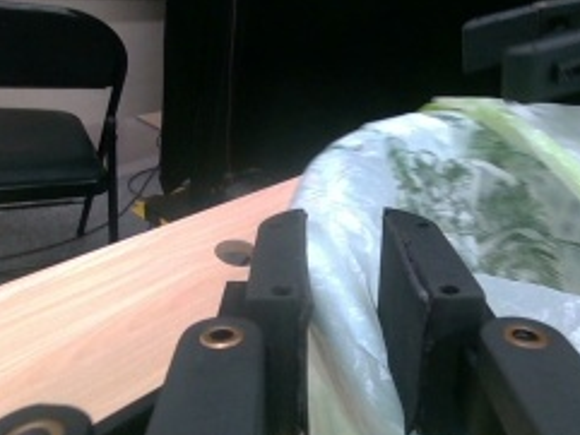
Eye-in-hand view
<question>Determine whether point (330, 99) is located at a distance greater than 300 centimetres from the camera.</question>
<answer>nope</answer>
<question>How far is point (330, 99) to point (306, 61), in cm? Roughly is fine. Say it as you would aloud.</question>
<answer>fourteen centimetres</answer>
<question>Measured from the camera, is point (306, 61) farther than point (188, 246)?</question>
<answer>yep</answer>
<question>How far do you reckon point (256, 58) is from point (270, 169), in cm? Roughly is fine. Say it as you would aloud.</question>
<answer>thirty-six centimetres</answer>
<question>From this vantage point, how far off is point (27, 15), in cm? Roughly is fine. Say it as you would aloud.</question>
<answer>eighty-nine centimetres</answer>
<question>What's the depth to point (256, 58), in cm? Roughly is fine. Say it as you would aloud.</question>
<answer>one hundred sixty-nine centimetres</answer>
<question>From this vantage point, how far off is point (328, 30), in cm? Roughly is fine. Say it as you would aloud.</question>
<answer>one hundred fifty centimetres</answer>
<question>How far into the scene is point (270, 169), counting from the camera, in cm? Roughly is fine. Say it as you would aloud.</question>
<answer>one hundred seventy-eight centimetres</answer>
